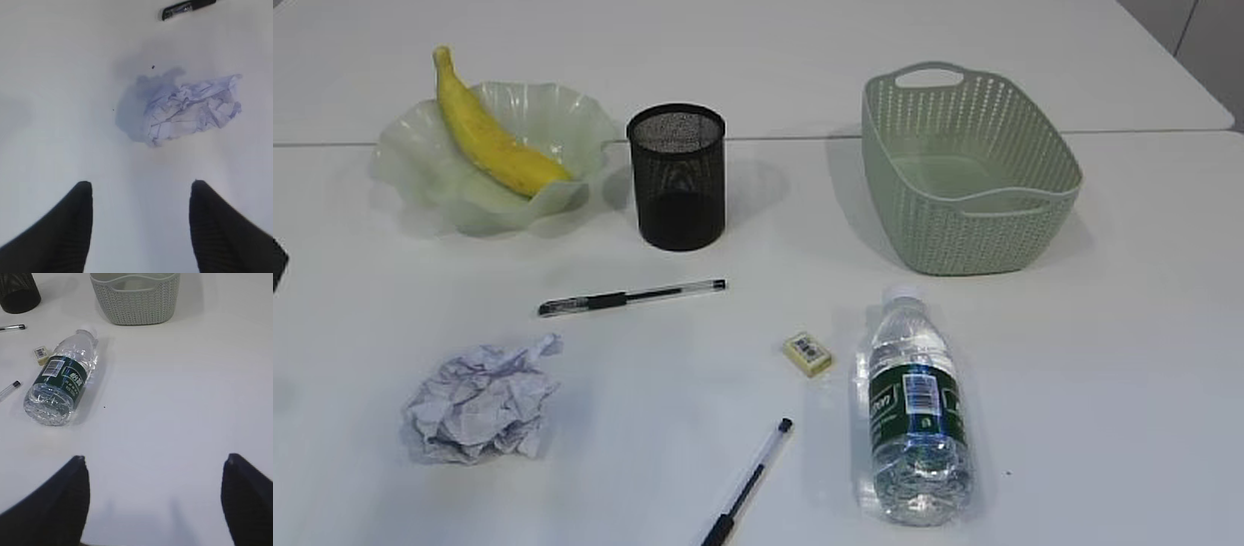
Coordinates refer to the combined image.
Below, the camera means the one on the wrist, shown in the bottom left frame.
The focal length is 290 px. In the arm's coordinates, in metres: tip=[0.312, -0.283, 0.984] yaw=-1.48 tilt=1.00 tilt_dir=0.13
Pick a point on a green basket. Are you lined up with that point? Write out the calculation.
Green basket: pixel (134, 296)
Going straight down, the gripper lands at: (164, 539)
Offset right in the image ≈ -0.035 m
Offset up in the image ≈ 0.358 m
Image right, in the arm's axes = (cos(yaw), sin(yaw)) = (cos(-1.48), sin(-1.48)) = (0.091, -0.996)
Image up, in the arm's axes = (-sin(yaw), cos(yaw)) = (0.996, 0.091)
Move = offset right · image right + offset up · image up = -0.035 · (0.091, -0.996) + 0.358 · (0.996, 0.091) = (0.353, 0.067) m
Target = tip + move = (0.312, -0.283) + (0.353, 0.067) = (0.665, -0.216) m
Distance to move = √(0.353² + 0.067²) = 0.359 m
Lined up (within 0.02 m)? 0.359 ≥ 0.02, so no
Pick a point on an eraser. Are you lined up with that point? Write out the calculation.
Eraser: pixel (40, 353)
Going straight down, the gripper lands at: (164, 539)
Offset right in the image ≈ -0.196 m
Offset up in the image ≈ 0.292 m
Image right, in the arm's axes = (cos(yaw), sin(yaw)) = (cos(-1.48), sin(-1.48)) = (0.091, -0.996)
Image up, in the arm's axes = (-sin(yaw), cos(yaw)) = (0.996, 0.091)
Move = offset right · image right + offset up · image up = -0.196 · (0.091, -0.996) + 0.292 · (0.996, 0.091) = (0.273, 0.222) m
Target = tip + move = (0.312, -0.283) + (0.273, 0.222) = (0.585, -0.061) m
Distance to move = √(0.273² + 0.222²) = 0.352 m
Lined up (within 0.02 m)? 0.352 ≥ 0.02, so no
